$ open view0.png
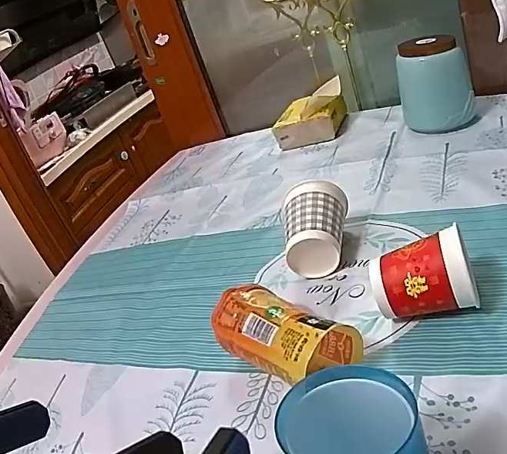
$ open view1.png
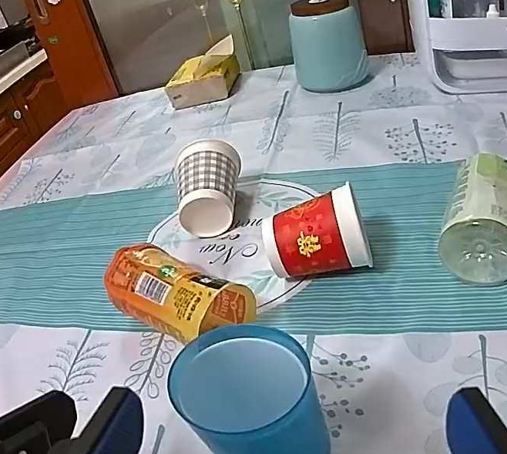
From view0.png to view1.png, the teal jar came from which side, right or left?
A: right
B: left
A
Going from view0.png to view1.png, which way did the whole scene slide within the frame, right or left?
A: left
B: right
A
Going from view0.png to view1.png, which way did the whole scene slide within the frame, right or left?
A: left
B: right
A
